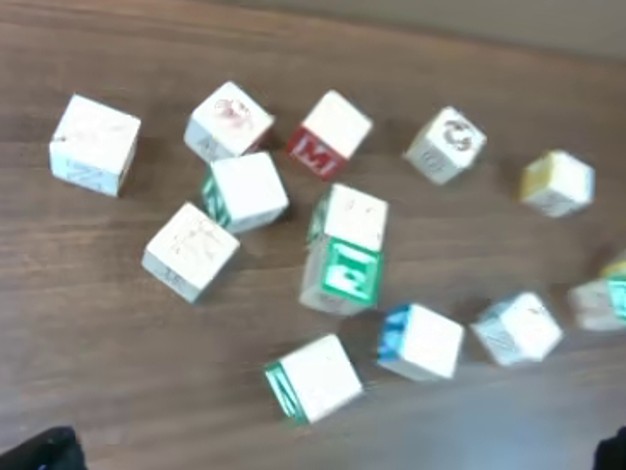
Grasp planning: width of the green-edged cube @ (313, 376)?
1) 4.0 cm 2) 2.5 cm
1
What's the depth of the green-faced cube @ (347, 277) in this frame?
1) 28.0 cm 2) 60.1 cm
1
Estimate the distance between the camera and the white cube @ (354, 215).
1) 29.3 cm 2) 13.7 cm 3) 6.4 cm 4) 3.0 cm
1
